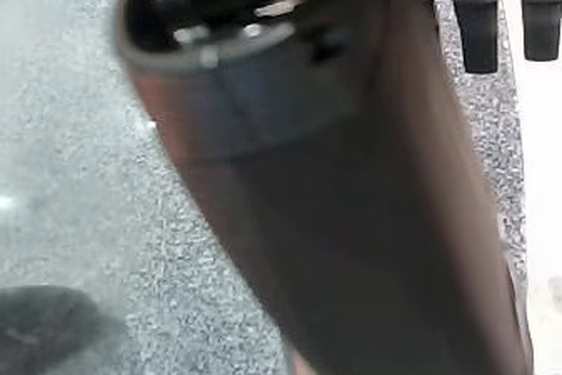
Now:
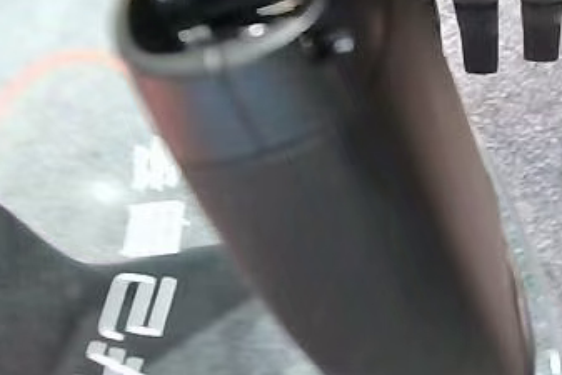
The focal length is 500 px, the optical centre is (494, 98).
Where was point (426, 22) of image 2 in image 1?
on the gripper
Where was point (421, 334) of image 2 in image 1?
on the gripper
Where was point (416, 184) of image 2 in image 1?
on the gripper
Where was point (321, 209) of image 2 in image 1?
on the gripper
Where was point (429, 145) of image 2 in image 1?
on the gripper
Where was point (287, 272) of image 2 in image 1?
on the gripper
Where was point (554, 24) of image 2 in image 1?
on the gripper
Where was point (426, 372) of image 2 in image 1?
on the gripper
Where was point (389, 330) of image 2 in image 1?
on the gripper
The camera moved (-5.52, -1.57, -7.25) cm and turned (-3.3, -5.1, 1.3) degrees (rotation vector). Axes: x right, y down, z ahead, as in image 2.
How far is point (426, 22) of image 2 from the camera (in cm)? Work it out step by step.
Match in image 1: it moves with the camera, so can't triangulate
Estimated depth ≈ 6.8 cm
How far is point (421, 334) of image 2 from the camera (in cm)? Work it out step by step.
Match in image 1: it moves with the camera, so can't triangulate
Estimated depth ≈ 7.5 cm
